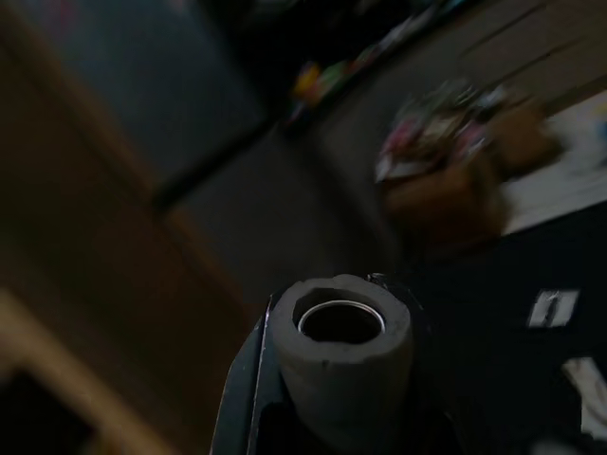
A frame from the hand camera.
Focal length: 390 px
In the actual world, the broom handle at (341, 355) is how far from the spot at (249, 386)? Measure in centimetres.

around 1.7 centimetres

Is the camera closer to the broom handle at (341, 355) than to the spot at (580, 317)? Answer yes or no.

yes

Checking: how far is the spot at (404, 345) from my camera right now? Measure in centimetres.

around 6.5 centimetres

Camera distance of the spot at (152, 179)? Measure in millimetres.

around 817 millimetres

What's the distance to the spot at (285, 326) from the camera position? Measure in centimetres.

around 7.0 centimetres

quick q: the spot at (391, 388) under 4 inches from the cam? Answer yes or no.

yes

